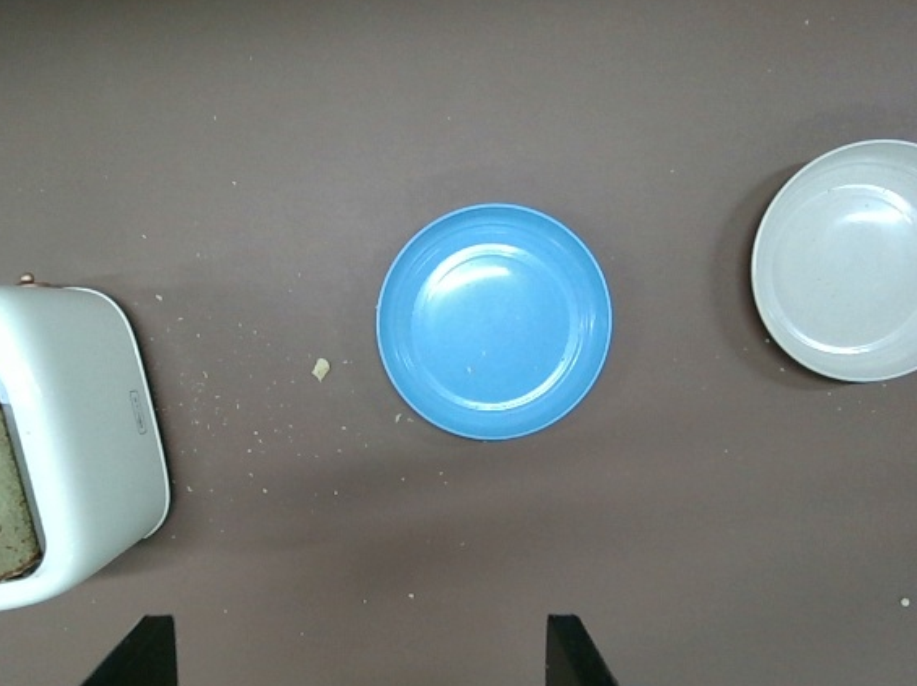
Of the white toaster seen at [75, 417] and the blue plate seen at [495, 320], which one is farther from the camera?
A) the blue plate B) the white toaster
A
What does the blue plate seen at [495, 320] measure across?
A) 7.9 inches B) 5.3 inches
A
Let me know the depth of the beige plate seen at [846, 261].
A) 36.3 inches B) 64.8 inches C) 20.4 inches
C
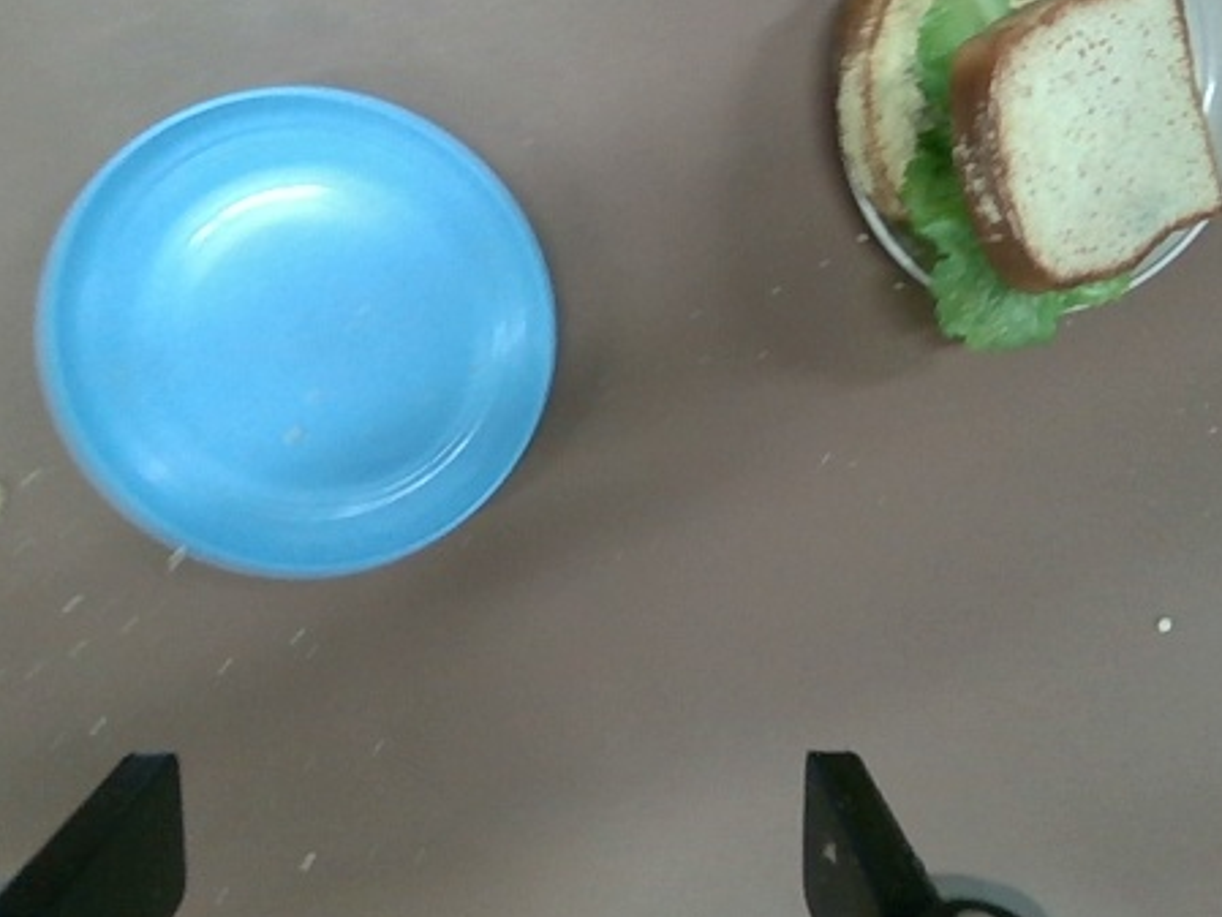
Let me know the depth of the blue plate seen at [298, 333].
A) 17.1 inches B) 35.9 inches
A
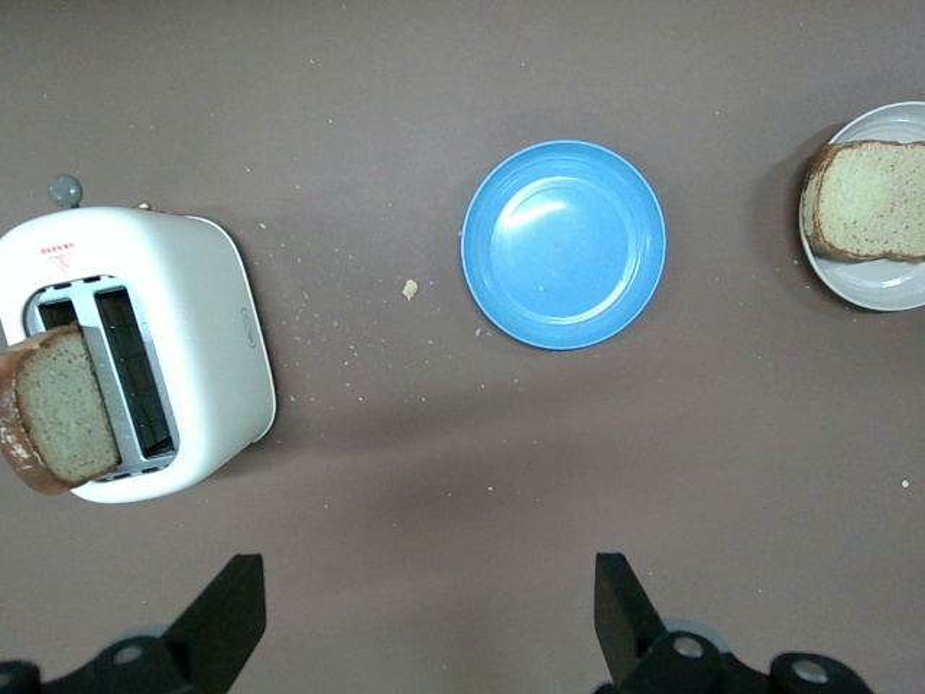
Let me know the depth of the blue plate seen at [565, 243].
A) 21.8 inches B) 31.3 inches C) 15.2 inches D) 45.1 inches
A
